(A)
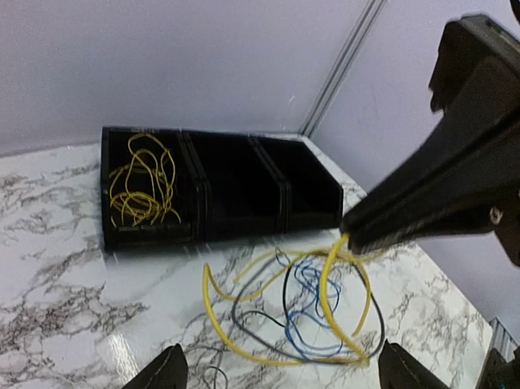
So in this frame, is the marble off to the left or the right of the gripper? left
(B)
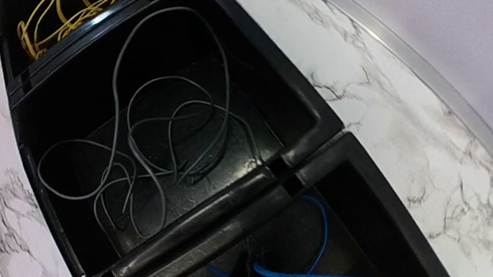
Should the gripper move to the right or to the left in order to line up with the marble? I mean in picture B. right
